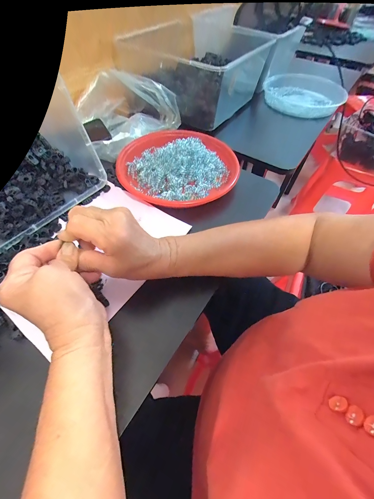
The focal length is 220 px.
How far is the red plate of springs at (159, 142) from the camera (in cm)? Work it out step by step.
Endpoints: (115, 169), (239, 169)
Real size ≈ 25.0 cm
Size in pixels = 239 - 115 = 124 px
Distance = focal length · real size / size in pixels = 220 · 25.0 / 124 = 44.4 cm
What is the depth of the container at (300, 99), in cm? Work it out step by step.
Endpoints: (263, 88), (347, 99)
Real size ≈ 26.4 cm
Size in pixels = √((347 - 263)² + (99 - 88)²) = 85 px
Distance = focal length · real size / size in pixels = 220 · 26.4 / 85 = 68.3 cm
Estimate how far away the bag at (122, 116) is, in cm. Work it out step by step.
Endpoints: (92, 143), (176, 98)
Real size ≈ 21.9 cm
Size in pixels = √((176 - 92)² + (143 - 98)²) = 95 px
Distance = focal length · real size / size in pixels = 220 · 21.9 / 95 = 50.7 cm
